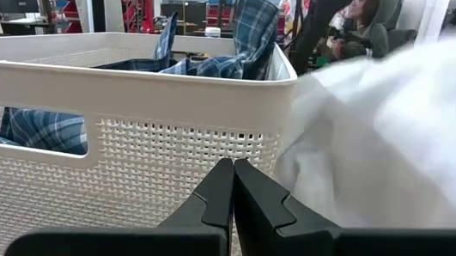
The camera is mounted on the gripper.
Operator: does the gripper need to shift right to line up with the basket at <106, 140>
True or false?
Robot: false
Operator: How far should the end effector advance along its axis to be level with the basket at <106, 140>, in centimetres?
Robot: Close to 3.9 centimetres.
